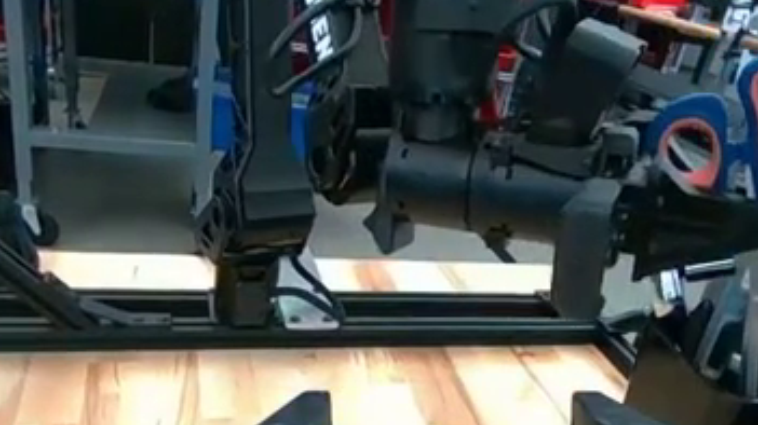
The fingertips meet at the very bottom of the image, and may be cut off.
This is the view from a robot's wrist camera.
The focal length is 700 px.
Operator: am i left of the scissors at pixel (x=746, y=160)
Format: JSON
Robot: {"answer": true}
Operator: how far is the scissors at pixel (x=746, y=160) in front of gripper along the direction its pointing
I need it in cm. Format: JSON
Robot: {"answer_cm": 24.4}
